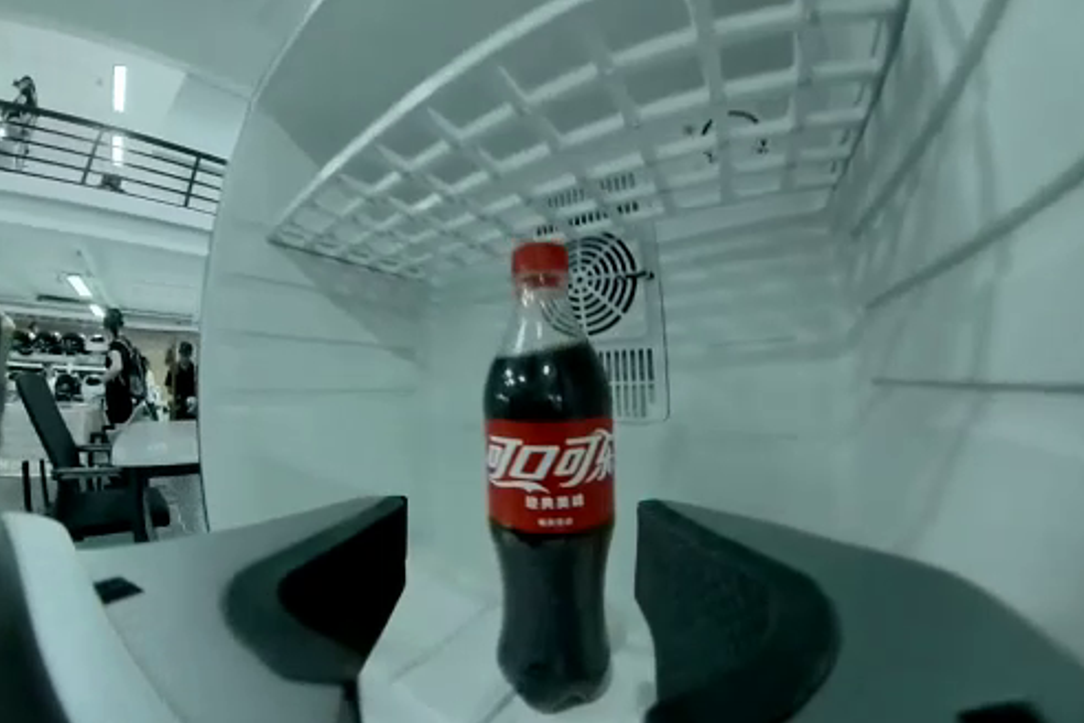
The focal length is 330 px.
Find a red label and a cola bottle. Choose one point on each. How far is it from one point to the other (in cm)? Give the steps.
Red label: pixel (547, 472), depth ≈ 13.1 cm
Cola bottle: pixel (547, 402), depth ≈ 13.6 cm
Gap across the image ≈ 2.9 cm
Depth gap = 13.6 − 13.1 = 0.5 cm
Straight-line distance = √(gap across the image² + depth gap²) = √(2.9² + 0.5²) = 2.9 cm
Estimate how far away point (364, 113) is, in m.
0.22
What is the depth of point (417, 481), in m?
0.32
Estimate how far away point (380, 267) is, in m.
0.29
